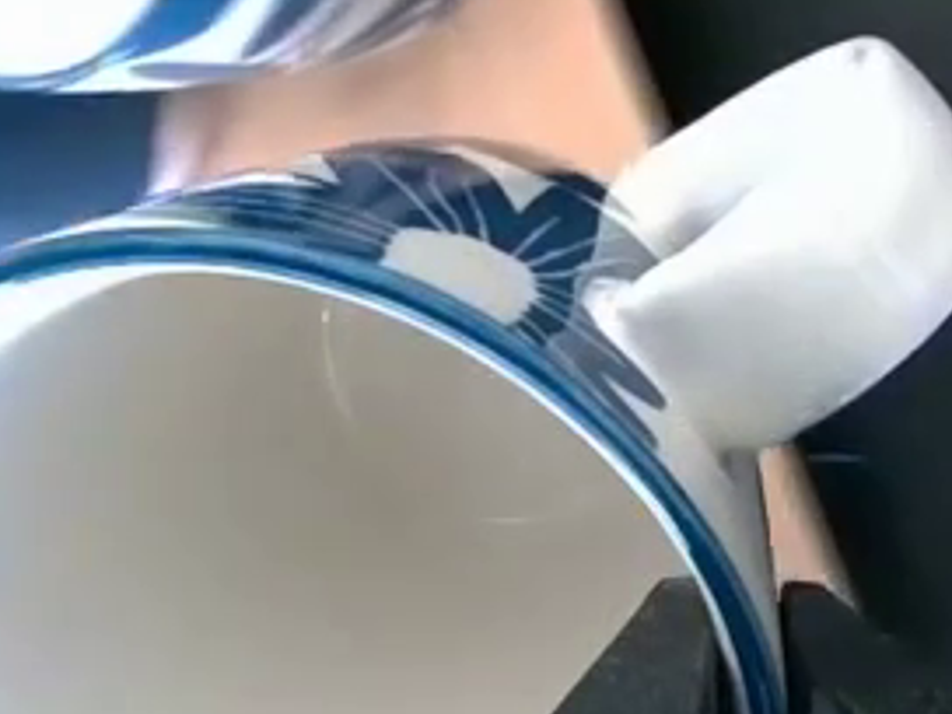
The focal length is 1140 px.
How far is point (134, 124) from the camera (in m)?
0.265
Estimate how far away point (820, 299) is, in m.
0.104
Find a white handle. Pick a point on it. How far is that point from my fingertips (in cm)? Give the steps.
Where the fingertips would meet: at (745, 629), depth ~ 11.0 cm
White handle: at (820, 232), depth ~ 10.4 cm
Ahead = object depth - fingertip depth = 10.4 - 11.0 = -0.6 cm
Right of the fingertips ~ 0.6 cm
Down from the fingertips ~ -3.7 cm
Straight-line distance = sqrt(ahead**2 + right**2 + down**2) = sqrt((-0.6)**2 + 0.6**2 + (-3.7)**2) = 3.8 cm
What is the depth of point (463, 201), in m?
0.106
